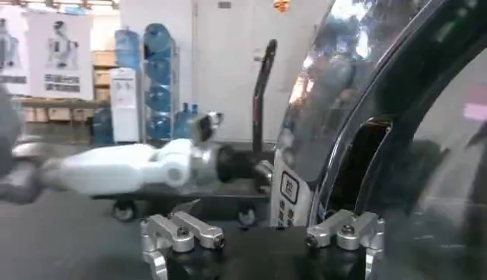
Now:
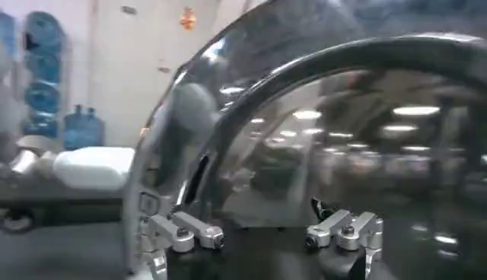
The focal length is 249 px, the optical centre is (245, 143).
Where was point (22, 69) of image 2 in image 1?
[144, 77]
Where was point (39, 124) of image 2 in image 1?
[157, 123]
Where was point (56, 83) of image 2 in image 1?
[168, 85]
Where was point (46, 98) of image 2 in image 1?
[161, 99]
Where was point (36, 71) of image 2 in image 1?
[154, 76]
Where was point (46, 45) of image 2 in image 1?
[159, 52]
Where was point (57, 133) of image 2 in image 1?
[170, 130]
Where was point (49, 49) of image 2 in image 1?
[162, 55]
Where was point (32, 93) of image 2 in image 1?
[150, 96]
